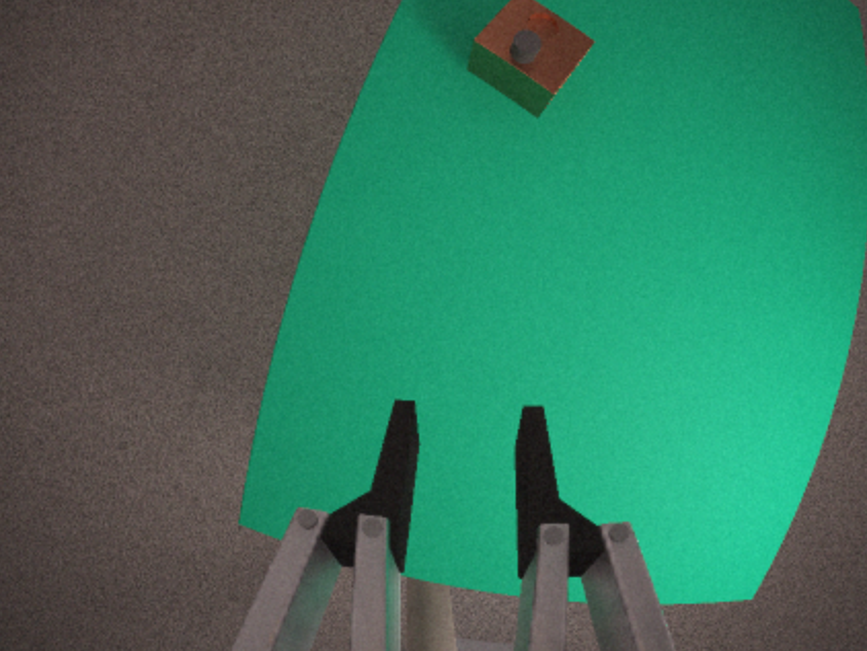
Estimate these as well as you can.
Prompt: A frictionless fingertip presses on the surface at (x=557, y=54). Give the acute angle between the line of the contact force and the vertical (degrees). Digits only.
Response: 0

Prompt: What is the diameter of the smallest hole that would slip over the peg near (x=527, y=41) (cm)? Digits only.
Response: 2.6

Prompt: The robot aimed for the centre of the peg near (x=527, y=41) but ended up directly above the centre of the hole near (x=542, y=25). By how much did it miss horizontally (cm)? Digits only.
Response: 4.2

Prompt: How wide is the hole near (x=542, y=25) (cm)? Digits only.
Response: 3.3

